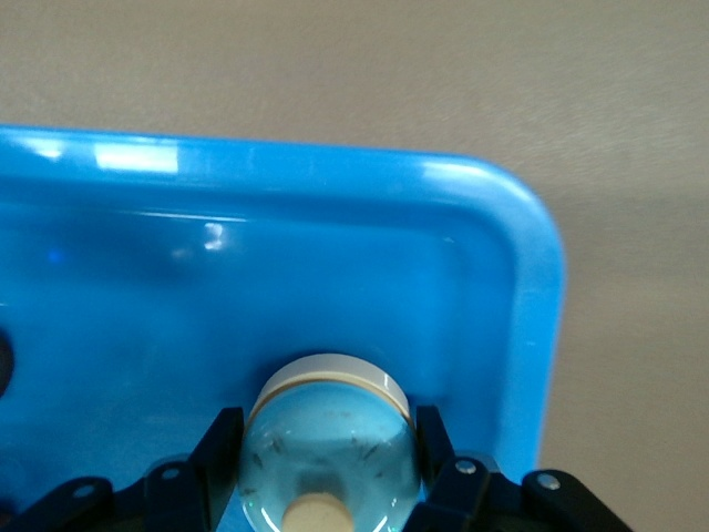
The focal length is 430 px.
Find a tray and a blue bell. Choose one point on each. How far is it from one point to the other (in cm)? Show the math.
Tray: at (521, 288), depth ≈ 12.4 cm
Blue bell: at (329, 444), depth ≈ 12.3 cm
Gap in the image plane ≈ 7.2 cm
Depth gap = 12.4 - 12.3 = 0.1 cm
Straight-line distance = √(gap in the image plane² + depth gap²) = √(7.2² + 0.1²) = 7.2 cm
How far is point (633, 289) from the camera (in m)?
0.15
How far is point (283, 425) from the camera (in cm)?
12.7
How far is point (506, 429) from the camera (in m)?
0.13
